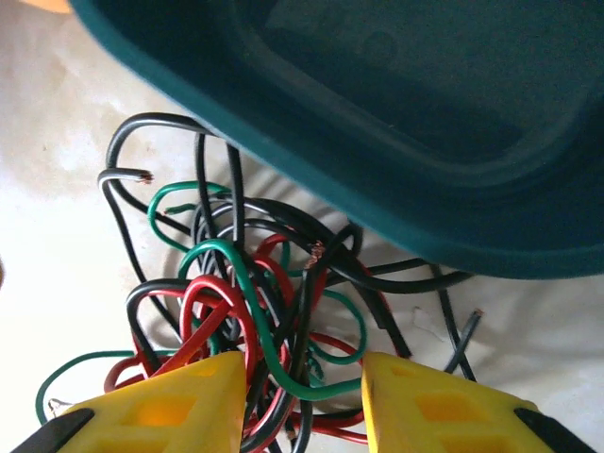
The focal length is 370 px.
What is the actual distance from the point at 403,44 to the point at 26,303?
217mm

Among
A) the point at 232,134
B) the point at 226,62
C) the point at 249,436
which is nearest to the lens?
the point at 232,134

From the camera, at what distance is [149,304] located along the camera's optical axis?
0.17 m

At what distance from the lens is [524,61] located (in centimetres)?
11.7

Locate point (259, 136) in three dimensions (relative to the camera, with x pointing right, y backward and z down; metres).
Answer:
(-0.009, -0.080, -0.020)

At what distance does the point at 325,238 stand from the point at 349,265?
0.039ft

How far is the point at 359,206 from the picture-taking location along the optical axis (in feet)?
0.25

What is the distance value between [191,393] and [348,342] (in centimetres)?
9.1

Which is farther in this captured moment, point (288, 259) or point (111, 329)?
point (111, 329)

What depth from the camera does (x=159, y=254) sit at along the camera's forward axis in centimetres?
16.7

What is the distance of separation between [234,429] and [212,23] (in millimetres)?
132

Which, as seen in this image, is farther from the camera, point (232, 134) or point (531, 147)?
point (531, 147)

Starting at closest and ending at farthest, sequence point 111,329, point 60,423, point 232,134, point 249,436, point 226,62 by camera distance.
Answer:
point 60,423 → point 232,134 → point 249,436 → point 226,62 → point 111,329

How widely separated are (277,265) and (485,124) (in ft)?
0.27

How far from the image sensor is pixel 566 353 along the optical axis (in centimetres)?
13.0

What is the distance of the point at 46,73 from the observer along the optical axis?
168 millimetres

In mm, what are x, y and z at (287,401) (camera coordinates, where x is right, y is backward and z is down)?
(-4, -103, 47)

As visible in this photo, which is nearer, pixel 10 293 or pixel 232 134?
pixel 232 134

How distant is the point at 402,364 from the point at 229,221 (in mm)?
90

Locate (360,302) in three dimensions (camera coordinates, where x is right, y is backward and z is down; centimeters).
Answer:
(2.3, -14.7, 2.8)

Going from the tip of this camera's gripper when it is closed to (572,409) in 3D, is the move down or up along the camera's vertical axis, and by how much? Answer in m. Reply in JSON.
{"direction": "down", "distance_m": 0.029}

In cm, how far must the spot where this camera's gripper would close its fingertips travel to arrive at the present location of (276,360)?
0.7

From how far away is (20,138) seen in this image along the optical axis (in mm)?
178

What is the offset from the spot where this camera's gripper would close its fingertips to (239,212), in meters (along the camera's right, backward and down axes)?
(-0.021, -0.026, -0.041)

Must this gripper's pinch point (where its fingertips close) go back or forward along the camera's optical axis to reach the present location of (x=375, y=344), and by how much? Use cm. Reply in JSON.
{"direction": "forward", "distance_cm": 5.4}

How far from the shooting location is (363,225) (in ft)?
0.26

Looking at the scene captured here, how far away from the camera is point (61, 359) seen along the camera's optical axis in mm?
193
